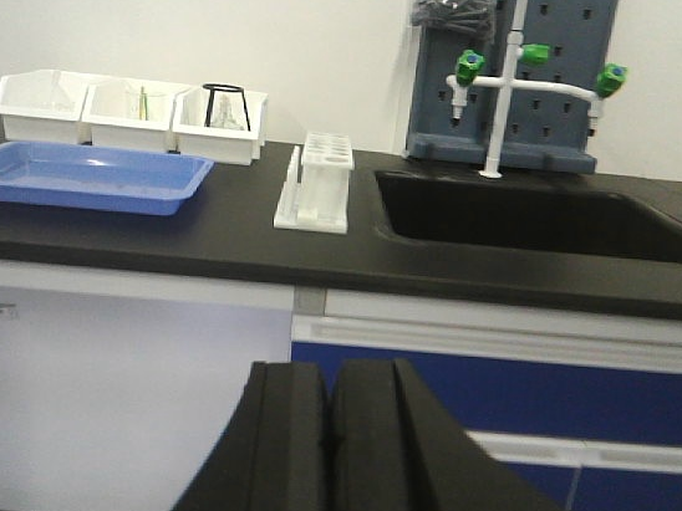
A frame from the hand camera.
Q: What's the distance between pixel column 81, row 490 and pixel column 239, row 118 in metres? Tell me briefly.
A: Roughly 0.82 m in a straight line.
Q: Estimate how far from the lens pixel column 239, row 118 is. Measure in metres. Tell me briefly.
A: Pixel column 239, row 118 sits about 1.21 m away.
Q: How far is pixel column 229, row 485 from me, looking through this camera in metres? Tell me briefly.
A: 0.08 m, roughly.
Q: So how far away from us is pixel column 359, row 492 in this picture in metres? Tell me briefly.
A: It's 0.09 m away.
Q: Tell me how far into the scene pixel column 122, row 387 sits, measured from the camera. Measure in metres. Tell me briefly.
A: About 1.20 m.
Q: Estimate the true distance between pixel column 122, row 387 and pixel column 212, row 425. Measure in metres. Tell me briefly.
A: Just about 0.19 m.
